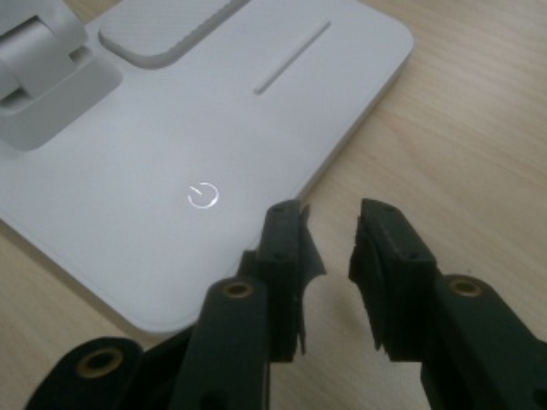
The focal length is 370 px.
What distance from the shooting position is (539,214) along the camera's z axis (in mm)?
138

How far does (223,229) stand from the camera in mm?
122

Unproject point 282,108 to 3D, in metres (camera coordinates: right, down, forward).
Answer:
(0.004, -0.038, 0.146)

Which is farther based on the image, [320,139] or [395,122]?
[395,122]

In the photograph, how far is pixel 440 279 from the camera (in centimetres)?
6.9

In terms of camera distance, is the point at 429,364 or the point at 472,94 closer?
the point at 429,364

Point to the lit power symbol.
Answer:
[202,195]

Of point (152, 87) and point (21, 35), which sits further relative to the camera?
point (152, 87)

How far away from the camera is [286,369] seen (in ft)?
0.376

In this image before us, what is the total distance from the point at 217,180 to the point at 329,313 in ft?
0.194

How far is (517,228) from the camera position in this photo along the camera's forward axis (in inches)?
5.32

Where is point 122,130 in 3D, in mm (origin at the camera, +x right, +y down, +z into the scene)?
(-55, -27, 140)

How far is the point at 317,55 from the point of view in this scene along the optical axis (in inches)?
6.27

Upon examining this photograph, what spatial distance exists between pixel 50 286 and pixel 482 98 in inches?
7.60

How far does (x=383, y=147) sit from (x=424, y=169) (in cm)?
1.9

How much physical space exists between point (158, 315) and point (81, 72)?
91mm

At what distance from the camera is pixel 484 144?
0.507 feet

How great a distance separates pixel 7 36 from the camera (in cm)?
11.8
